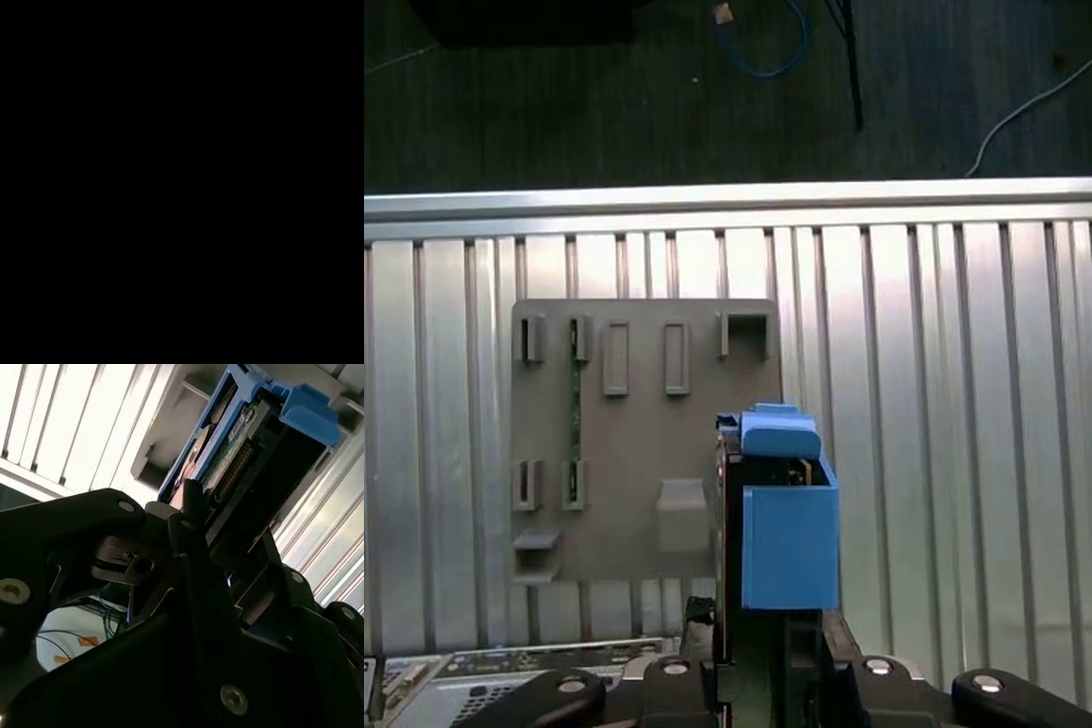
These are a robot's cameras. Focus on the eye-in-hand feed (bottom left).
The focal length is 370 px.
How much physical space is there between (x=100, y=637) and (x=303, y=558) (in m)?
1.21

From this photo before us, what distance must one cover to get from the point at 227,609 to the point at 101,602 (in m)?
1.39

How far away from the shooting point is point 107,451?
1.561ft

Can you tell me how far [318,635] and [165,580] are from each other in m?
0.04

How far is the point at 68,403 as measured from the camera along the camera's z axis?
449 mm

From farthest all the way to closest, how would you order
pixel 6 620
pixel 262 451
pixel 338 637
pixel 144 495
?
1. pixel 144 495
2. pixel 262 451
3. pixel 338 637
4. pixel 6 620

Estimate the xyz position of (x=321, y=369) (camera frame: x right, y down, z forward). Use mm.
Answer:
(150, -190, 395)

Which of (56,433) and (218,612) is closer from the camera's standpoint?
(218,612)

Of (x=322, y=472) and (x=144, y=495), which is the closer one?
(x=322, y=472)

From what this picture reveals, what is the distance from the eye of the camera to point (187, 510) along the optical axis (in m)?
0.13

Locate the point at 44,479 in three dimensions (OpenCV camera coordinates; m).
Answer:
(-0.183, -0.089, 0.503)

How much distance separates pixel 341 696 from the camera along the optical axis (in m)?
0.08

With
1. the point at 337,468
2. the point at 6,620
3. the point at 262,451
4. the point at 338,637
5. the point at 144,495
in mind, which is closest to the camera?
the point at 6,620

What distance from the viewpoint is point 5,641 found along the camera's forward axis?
0.07 meters

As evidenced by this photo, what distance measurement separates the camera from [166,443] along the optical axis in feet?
1.49

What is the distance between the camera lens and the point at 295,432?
0.11 m

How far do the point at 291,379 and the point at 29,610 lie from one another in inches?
16.36

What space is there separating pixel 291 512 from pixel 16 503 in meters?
1.25

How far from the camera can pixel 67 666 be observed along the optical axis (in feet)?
0.22

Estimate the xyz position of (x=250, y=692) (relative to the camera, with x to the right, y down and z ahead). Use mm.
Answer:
(13, 28, 70)

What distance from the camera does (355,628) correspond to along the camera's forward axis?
0.11 meters

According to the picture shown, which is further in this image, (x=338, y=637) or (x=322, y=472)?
(x=322, y=472)

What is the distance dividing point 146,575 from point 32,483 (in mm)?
450
